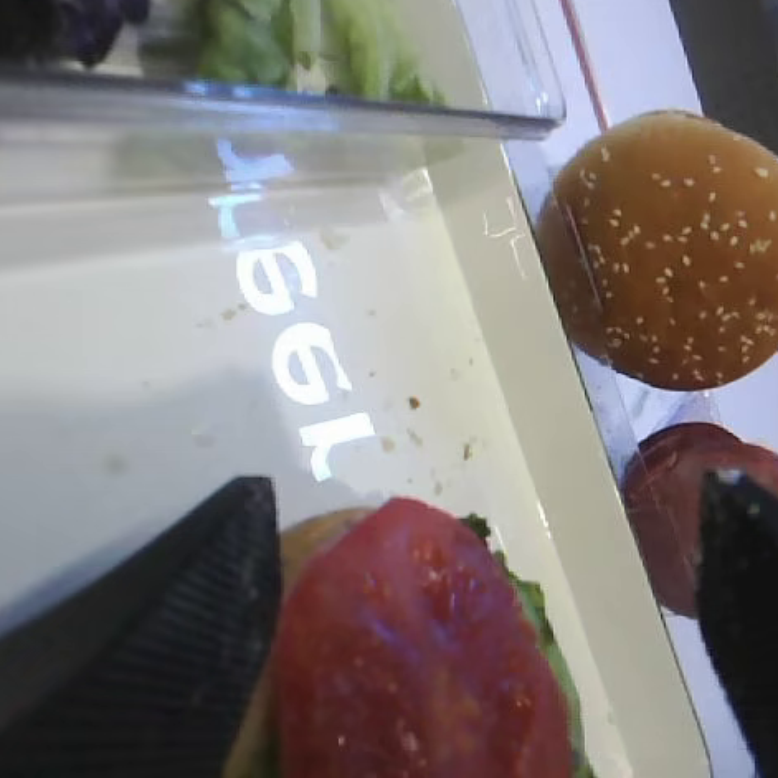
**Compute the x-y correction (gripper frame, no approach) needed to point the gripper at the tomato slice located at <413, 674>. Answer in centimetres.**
1.3 cm to the left, 3.4 cm down.

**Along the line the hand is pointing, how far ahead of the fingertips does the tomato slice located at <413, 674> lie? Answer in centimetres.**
Approximately 0.7 cm.

